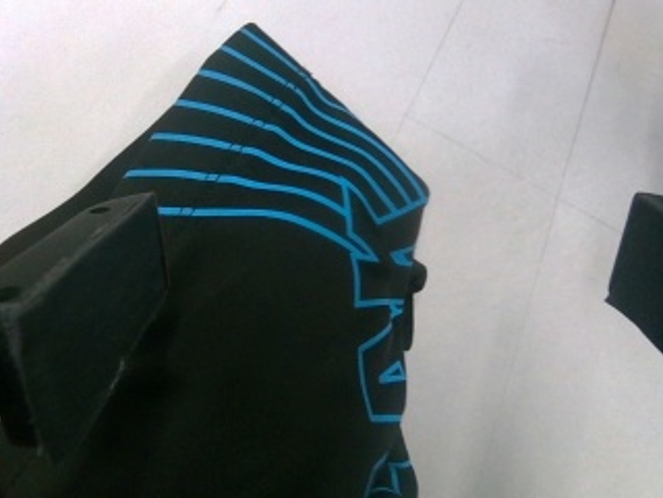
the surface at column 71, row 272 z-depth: 66 mm
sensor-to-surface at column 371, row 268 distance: 129 mm
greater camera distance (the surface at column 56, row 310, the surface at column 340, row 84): The surface at column 340, row 84
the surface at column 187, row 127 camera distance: 127 mm
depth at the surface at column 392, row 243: 140 mm
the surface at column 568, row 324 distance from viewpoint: 208 mm
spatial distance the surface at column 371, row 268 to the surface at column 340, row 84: 136 mm
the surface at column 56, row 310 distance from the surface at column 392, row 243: 96 mm
